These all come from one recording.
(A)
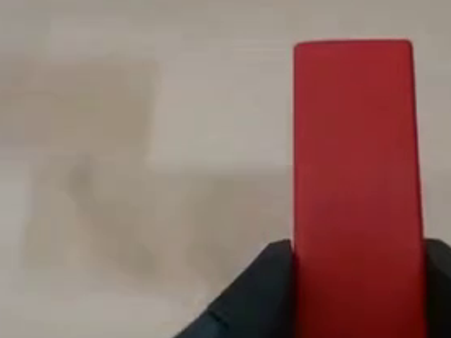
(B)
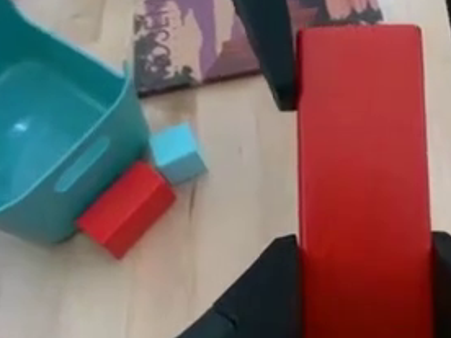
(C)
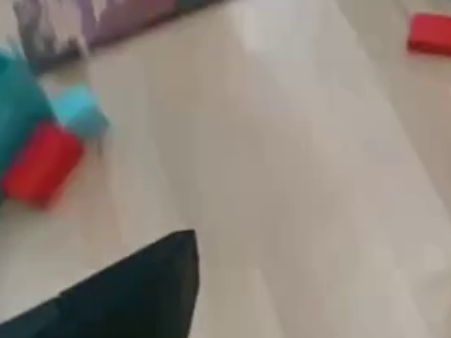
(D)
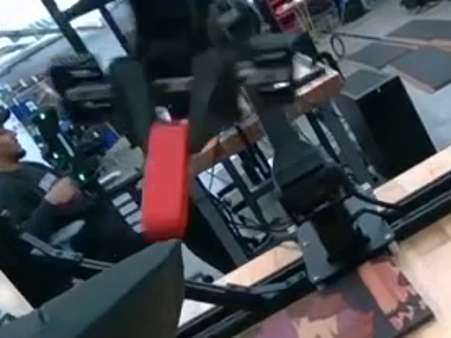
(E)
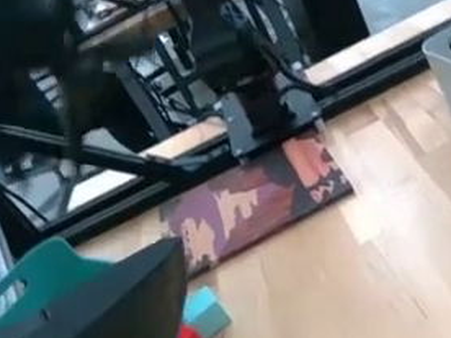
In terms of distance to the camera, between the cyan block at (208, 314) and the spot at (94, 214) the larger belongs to the spot at (94, 214).
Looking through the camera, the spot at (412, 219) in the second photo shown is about 0.092 meters away.
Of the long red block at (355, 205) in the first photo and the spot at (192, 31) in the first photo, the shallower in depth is the long red block at (355, 205) in the first photo.
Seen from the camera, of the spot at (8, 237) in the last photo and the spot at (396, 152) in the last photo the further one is the spot at (8, 237) in the last photo.
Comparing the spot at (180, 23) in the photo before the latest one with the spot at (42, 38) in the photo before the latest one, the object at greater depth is the spot at (42, 38) in the photo before the latest one.
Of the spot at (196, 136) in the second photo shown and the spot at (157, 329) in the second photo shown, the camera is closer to the spot at (157, 329) in the second photo shown.
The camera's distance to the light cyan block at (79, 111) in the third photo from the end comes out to 0.448 meters.
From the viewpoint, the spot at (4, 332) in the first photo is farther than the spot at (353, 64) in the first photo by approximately 0.122 meters.
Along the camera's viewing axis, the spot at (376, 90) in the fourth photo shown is 2.440 meters out.
